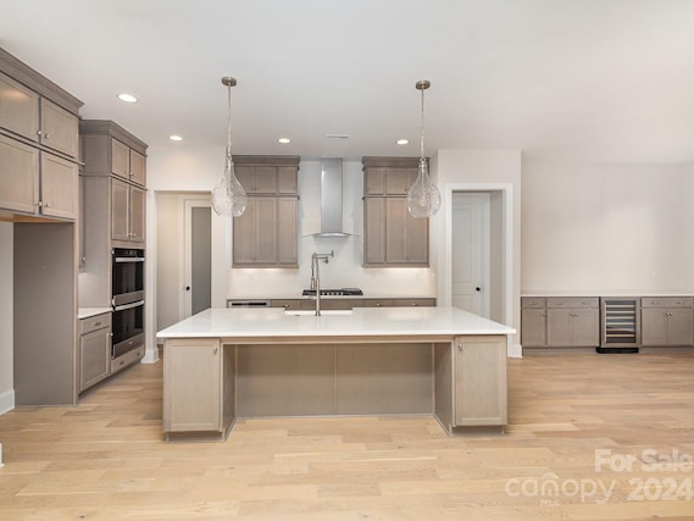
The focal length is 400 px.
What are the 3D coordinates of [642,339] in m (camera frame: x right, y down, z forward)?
(3.99, 1.07, 5.54)

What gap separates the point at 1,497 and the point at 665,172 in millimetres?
8244

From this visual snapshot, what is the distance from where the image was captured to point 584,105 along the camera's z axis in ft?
12.2

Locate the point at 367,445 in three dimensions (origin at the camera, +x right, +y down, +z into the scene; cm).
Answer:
(14, 128, 273)

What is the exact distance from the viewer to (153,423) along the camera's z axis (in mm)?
3056

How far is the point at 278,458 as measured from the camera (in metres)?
2.56

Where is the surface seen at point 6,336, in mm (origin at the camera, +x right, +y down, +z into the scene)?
(-2916, 648, 3266)

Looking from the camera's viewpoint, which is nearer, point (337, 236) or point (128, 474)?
point (128, 474)

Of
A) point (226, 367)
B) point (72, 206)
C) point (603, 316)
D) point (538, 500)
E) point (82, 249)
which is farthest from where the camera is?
point (603, 316)

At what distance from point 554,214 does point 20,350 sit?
6668 mm

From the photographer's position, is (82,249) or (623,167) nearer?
(82,249)

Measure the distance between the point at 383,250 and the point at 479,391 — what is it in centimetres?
283

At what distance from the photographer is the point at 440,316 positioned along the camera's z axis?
338 centimetres

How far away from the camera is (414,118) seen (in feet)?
13.2

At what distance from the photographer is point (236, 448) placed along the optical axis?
2.67 m

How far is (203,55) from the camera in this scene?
2711 millimetres

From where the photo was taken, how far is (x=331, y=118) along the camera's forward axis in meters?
3.99

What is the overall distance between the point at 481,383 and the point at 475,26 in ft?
7.69

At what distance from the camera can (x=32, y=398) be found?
3.34 m

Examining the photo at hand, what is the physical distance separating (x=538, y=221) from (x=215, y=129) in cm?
470

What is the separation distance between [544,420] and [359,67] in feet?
10.1

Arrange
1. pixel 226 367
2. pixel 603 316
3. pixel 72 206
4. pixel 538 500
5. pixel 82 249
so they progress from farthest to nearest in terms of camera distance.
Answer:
pixel 603 316 > pixel 82 249 > pixel 72 206 > pixel 226 367 > pixel 538 500

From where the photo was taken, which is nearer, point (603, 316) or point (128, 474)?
point (128, 474)
